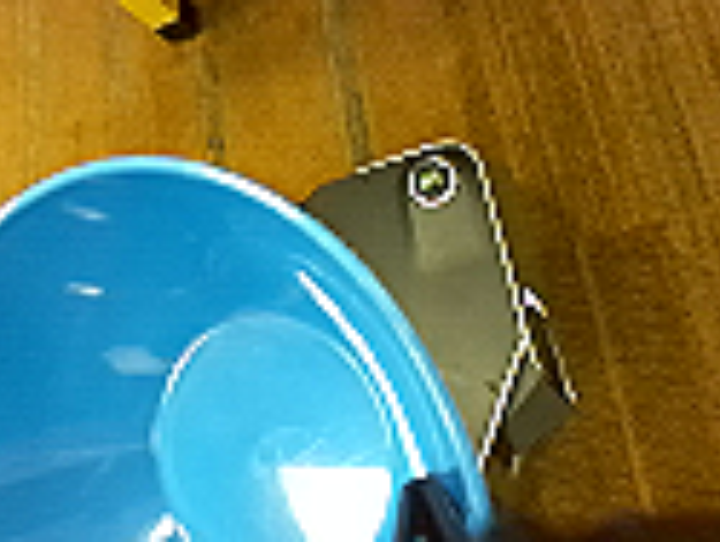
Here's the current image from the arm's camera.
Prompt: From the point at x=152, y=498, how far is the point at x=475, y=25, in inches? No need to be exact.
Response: In the real scene, the point at x=152, y=498 and the point at x=475, y=25 are separated by 36 in, point to point.

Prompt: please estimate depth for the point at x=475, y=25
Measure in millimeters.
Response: The point at x=475, y=25 has a depth from the camera of 891 mm.

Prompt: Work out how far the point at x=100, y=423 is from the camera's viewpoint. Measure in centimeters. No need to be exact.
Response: The point at x=100, y=423 sits 20 cm from the camera.

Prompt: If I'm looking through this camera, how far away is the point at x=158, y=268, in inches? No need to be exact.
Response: Seen from the camera, the point at x=158, y=268 lies at a depth of 7 in.

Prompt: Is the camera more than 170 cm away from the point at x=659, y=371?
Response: no

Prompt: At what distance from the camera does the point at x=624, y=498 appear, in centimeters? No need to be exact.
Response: Along the camera's viewing axis, the point at x=624, y=498 is 70 cm out.

